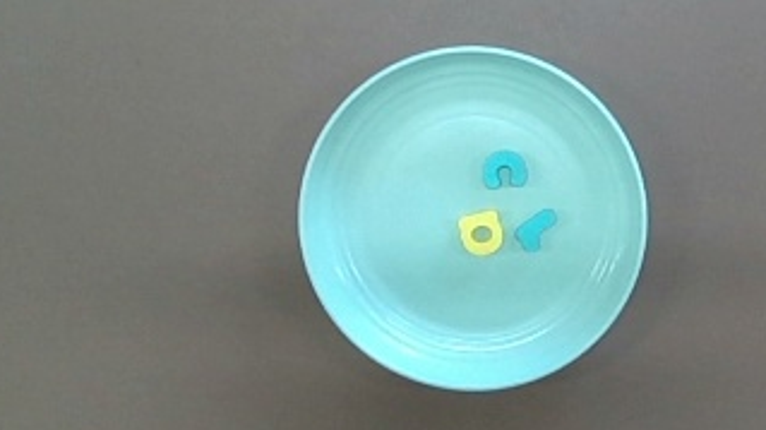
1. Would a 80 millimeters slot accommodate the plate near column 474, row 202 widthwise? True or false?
False
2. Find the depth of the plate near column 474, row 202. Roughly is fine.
About 549 millimeters
